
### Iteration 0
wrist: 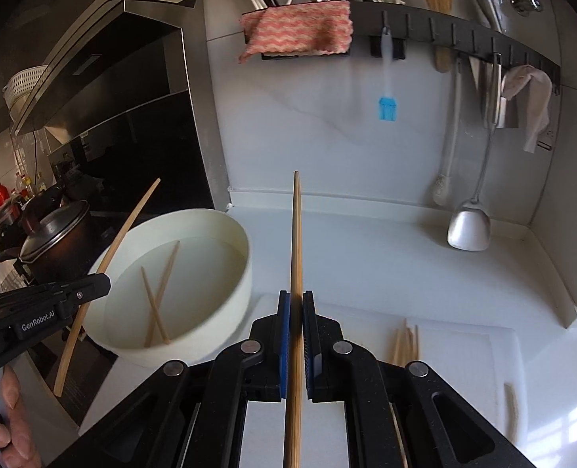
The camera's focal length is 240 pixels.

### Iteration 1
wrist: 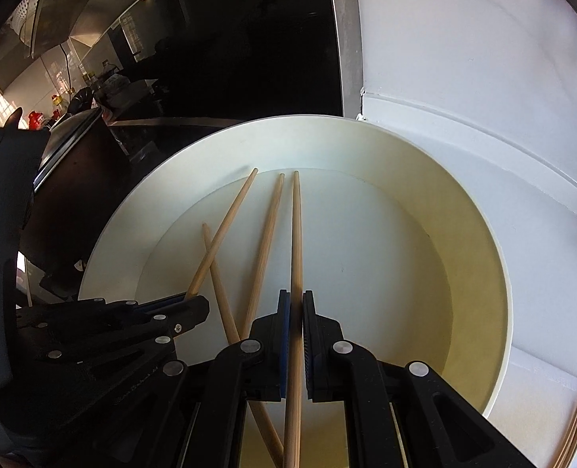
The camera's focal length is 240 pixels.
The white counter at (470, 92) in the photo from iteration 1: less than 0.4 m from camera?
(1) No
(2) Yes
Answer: 2

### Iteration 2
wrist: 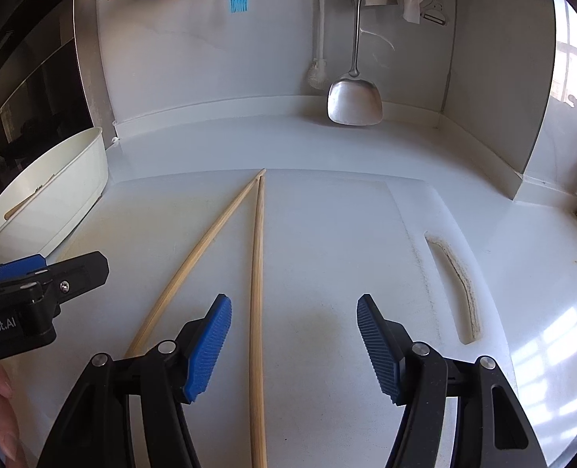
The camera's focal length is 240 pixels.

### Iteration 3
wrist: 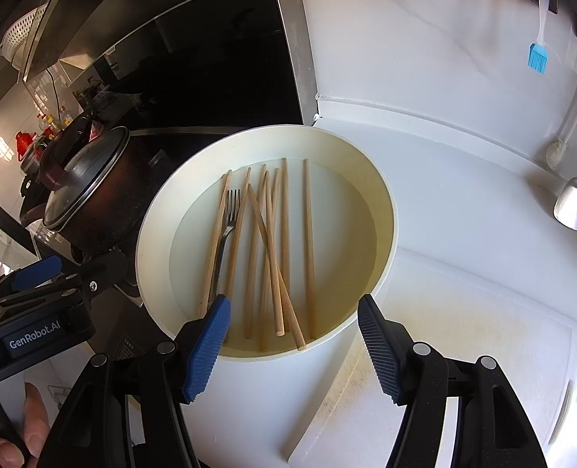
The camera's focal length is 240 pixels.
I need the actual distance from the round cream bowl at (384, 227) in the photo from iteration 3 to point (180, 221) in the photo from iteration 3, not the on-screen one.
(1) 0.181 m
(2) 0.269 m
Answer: 2
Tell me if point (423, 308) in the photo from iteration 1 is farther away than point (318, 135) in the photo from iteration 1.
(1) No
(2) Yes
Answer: 1
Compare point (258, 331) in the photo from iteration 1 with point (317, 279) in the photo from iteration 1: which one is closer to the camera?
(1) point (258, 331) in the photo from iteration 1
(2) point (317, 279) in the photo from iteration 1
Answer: 1
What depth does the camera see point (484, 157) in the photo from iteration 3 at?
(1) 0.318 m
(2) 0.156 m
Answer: 1
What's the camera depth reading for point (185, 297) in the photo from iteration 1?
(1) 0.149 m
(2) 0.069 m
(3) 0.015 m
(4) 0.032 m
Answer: 1
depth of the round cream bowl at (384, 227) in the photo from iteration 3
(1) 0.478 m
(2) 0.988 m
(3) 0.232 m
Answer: 3
